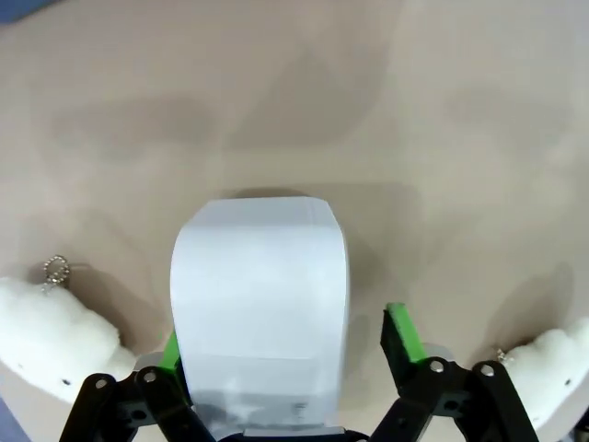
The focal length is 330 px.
Q: Let me know the depth of the clock at [259, 319].
Options: 0.168 m | 0.041 m | 0.083 m
A: 0.083 m
Q: Say the depth of the spot at [133, 301].
Options: 0.355 m | 0.162 m
A: 0.162 m
Q: Does the spot at [389, 393] appear closer to the camera than the spot at [542, 85] in this picture?
Options: No | Yes
A: No
Q: Range to the spot at [386, 149]?
Options: 0.143 m | 0.077 m
A: 0.143 m
Q: Need depth of the spot at [224, 327] from the camera.
Options: 0.173 m | 0.084 m | 0.041 m
A: 0.084 m
Q: What's the range from the camera to the spot at [136, 14]?
Options: 0.074 m | 0.195 m | 0.120 m
A: 0.120 m
Q: How far is the spot at [433, 171] from where the picture was taken?
Options: 0.147 m | 0.067 m
A: 0.147 m
Q: how far apart the spot at [136, 14] and the clock at [259, 319]
Options: 0.217 m | 0.142 m | 0.093 m
A: 0.142 m
